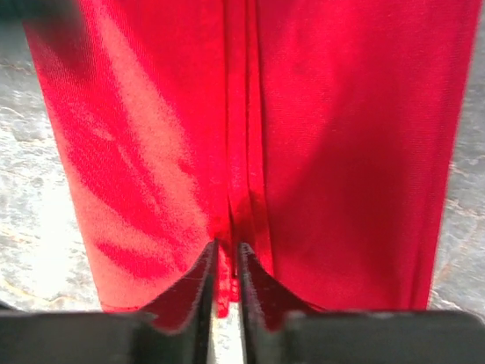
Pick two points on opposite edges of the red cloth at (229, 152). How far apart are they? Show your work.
True size ≈ 15.9 cm
Edge pixels: (60, 152), (451, 152)
Size in the image = 451 - 60 = 391 px
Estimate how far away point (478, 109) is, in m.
0.112
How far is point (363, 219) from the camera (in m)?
0.134
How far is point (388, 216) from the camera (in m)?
0.131
